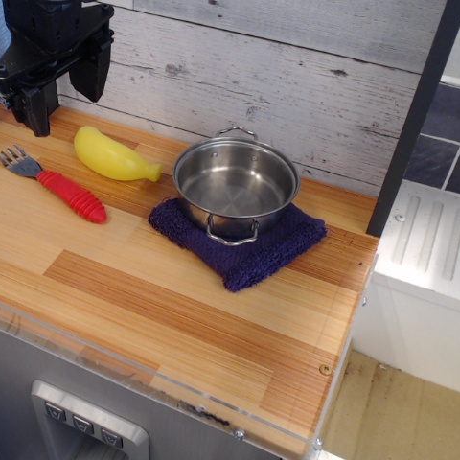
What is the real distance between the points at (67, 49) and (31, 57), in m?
0.024
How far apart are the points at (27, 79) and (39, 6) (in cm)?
4.7
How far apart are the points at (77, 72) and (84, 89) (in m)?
0.014
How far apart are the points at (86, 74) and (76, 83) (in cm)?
2.1
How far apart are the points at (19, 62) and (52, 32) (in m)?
0.029
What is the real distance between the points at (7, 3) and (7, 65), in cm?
4.1
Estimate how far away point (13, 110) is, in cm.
40.8
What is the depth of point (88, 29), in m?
0.389
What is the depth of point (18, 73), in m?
0.360
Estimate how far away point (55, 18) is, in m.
0.348
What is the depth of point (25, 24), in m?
0.368
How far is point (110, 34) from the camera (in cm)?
41.8
